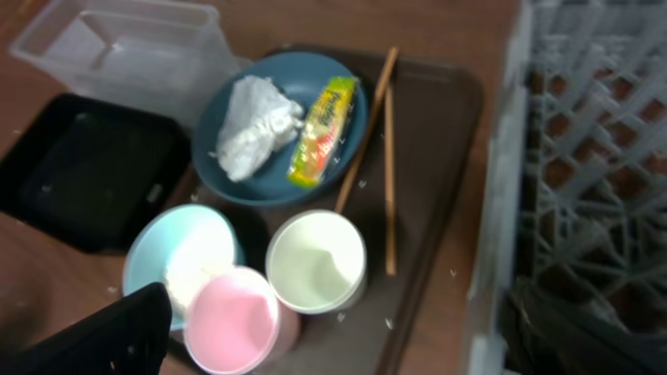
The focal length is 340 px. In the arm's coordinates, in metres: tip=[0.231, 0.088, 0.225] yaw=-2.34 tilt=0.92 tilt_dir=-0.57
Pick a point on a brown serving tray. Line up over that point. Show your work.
Brown serving tray: at (350, 347)
Spot straight below the gripper: (396, 341)
Gap right in the picture ≈ -0.041 m
Gap up in the picture ≈ -0.005 m
Picture right, in the arm's axes = (cos(yaw), sin(yaw)) = (cos(-2.34), sin(-2.34)) = (-0.696, -0.718)
Picture up, in the arm's axes = (-sin(yaw), cos(yaw)) = (0.718, -0.696)
Move = gap right * picture right + gap up * picture up = -0.041 * (-0.696, -0.718) + (-0.005) * (0.718, -0.696) = (0.025, 0.033) m
Target = tip + move = (0.231, 0.088) + (0.025, 0.033) = (0.256, 0.121) m
Distance to move = sqrt(0.025^2 + 0.033^2) = 0.041 m
Lined up already (within 0.02 m)? 0.041 >= 0.02, so no
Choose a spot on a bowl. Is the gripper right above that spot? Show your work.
Bowl: at (318, 269)
Spot straight below the gripper: (396, 341)
Gap right in the picture ≈ -0.068 m
Gap up in the picture ≈ 0.063 m
Picture right, in the arm's axes = (cos(yaw), sin(yaw)) = (cos(-2.34), sin(-2.34)) = (-0.696, -0.718)
Picture up, in the arm's axes = (-sin(yaw), cos(yaw)) = (0.718, -0.696)
Move = gap right * picture right + gap up * picture up = -0.068 * (-0.696, -0.718) + 0.063 * (0.718, -0.696) = (0.093, 0.005) m
Target = tip + move = (0.231, 0.088) + (0.093, 0.005) = (0.324, 0.093) m
Distance to move = sqrt(0.093^2 + 0.005^2) = 0.093 m
Lined up (within 0.02 m)? 0.093 >= 0.02, so no
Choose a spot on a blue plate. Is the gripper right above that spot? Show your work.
Blue plate: at (299, 71)
Spot straight below the gripper: (396, 341)
Gap right in the picture ≈ -0.091 m
Gap up in the picture ≈ 0.302 m
Picture right, in the arm's axes = (cos(yaw), sin(yaw)) = (cos(-2.34), sin(-2.34)) = (-0.696, -0.718)
Picture up, in the arm's axes = (-sin(yaw), cos(yaw)) = (0.718, -0.696)
Move = gap right * picture right + gap up * picture up = -0.091 * (-0.696, -0.718) + 0.302 * (0.718, -0.696) = (0.280, -0.145) m
Target = tip + move = (0.231, 0.088) + (0.280, -0.145) = (0.511, -0.057) m
Distance to move = sqrt(0.280^2 + (-0.145)^2) = 0.315 m
Lined up (within 0.02 m)? 0.315 >= 0.02, so no
